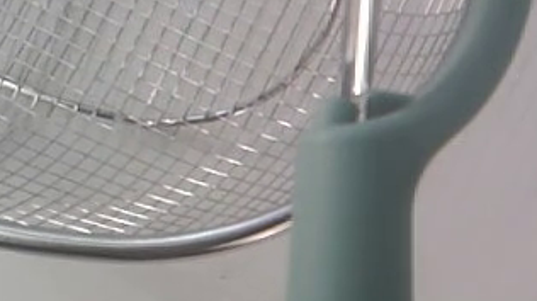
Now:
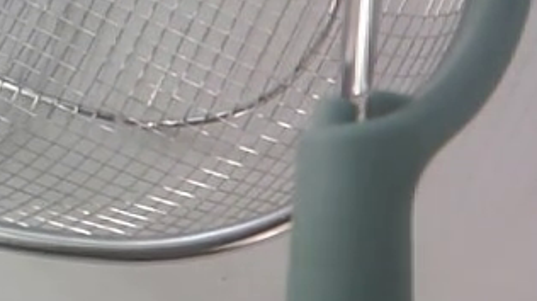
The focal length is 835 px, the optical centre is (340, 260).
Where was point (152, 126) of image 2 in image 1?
[151, 125]
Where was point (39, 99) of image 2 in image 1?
[39, 98]
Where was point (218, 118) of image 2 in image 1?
[218, 116]
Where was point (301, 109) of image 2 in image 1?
[301, 108]
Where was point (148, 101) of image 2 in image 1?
[148, 99]
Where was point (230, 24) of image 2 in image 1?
[230, 23]
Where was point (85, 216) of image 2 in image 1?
[85, 215]
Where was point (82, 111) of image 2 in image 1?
[82, 109]
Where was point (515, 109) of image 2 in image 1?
[516, 108]
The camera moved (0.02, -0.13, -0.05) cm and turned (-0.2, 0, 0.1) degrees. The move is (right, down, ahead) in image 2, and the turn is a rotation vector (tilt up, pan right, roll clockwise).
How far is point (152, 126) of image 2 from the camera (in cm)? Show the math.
Match in image 1: (151, 125)
Lens distortion: small
With the camera's turn undone = (151, 125) rotated by (0.2, 0, -0.1) degrees = (151, 122)
Parallax in y = 122 - 126 = -4 px, too small to triangulate
Estimated depth: about 27.9 cm
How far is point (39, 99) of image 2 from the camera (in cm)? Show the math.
Match in image 1: (39, 98)
Lens distortion: small
With the camera's turn undone = (39, 98) rotated by (0.2, 0, -0.1) degrees = (39, 95)
Parallax in y = 95 - 99 = -4 px, too small to triangulate
Estimated depth: about 28.3 cm
